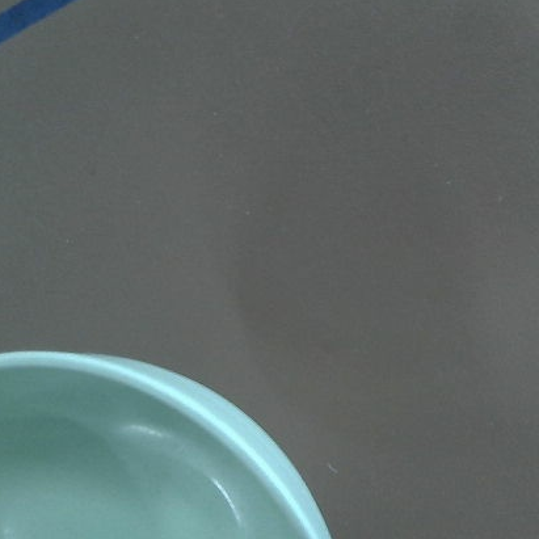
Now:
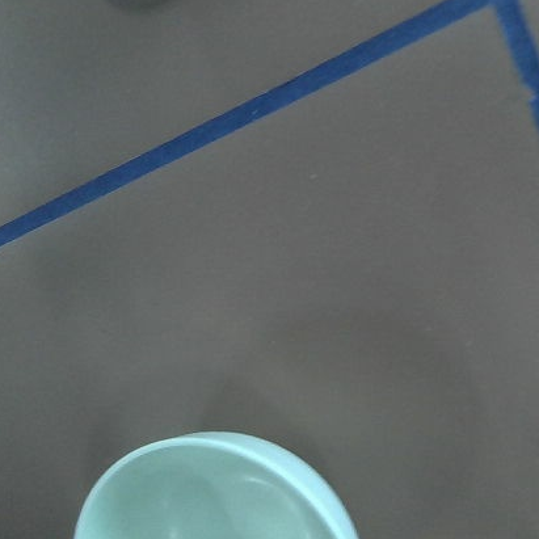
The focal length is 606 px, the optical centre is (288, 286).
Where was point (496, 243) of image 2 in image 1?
[537, 64]
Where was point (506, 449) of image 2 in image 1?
out of view
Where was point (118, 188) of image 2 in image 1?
[40, 20]
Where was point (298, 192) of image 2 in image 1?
[278, 11]
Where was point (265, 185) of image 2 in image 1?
[235, 4]
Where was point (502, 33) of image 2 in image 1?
out of view
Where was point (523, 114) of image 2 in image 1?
out of view
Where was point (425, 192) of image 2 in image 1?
[446, 1]
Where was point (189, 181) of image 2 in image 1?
[134, 5]
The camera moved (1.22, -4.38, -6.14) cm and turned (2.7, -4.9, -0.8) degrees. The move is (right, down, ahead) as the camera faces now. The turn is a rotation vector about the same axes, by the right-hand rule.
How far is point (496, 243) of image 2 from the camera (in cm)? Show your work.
In image 1: (537, 64)
Lens distortion: small
Without the rotation = (537, 64) rotated by (-2.7, 4.9, 0.8) degrees = (598, 92)
Disparity in y = 92 − 243 = -151 px
Pixels from centre = 92 − 286 = -194 px
Depth = (focal length × move down − pixels from centre × move ahead) / disparity = (606 × (-4.38) − (-194) × (-6.14)) / (-151) = (-2654.28 − 1191.16) / (-151) = -3845.44 / (-151) = 25.5 cm
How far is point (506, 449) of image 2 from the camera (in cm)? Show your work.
In image 1: out of view, so can't triangulate
Estimated depth ≈ 26.3 cm
